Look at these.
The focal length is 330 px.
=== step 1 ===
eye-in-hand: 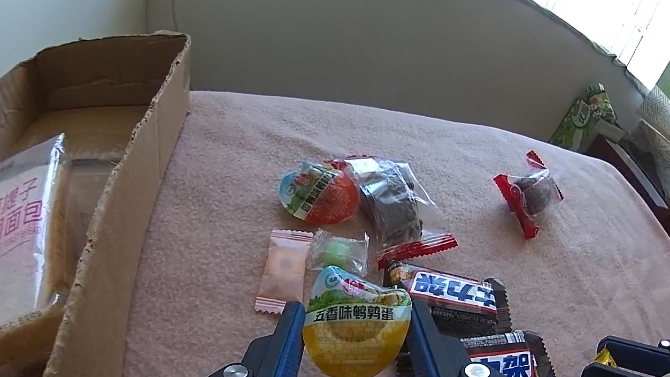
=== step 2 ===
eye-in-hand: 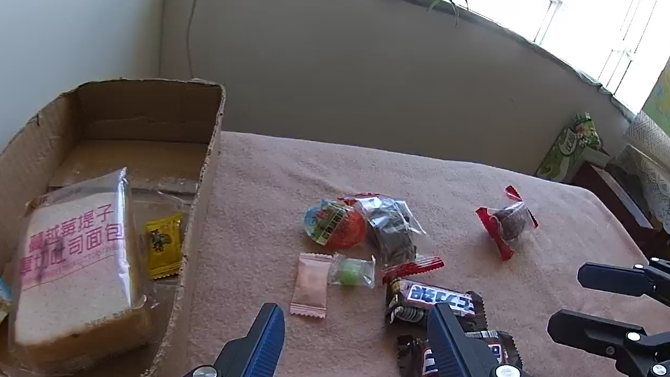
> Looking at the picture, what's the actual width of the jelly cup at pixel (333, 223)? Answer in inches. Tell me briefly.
The real-world width of the jelly cup at pixel (333, 223) is close to 1.8 inches.
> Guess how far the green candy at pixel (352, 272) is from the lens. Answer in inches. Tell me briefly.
The green candy at pixel (352, 272) is at a depth of 8.3 inches.
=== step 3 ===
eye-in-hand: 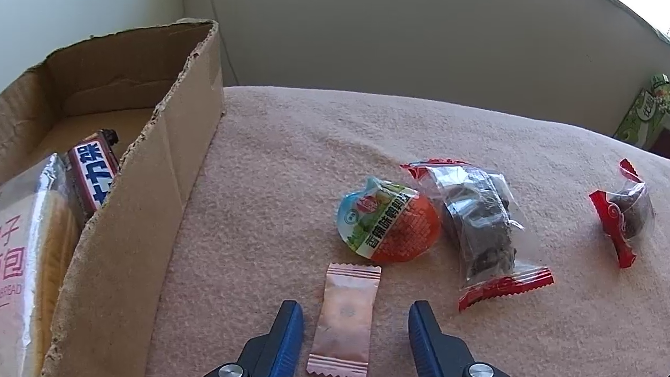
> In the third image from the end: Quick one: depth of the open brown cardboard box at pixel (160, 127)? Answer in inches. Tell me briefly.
The depth of the open brown cardboard box at pixel (160, 127) is 5.7 inches.
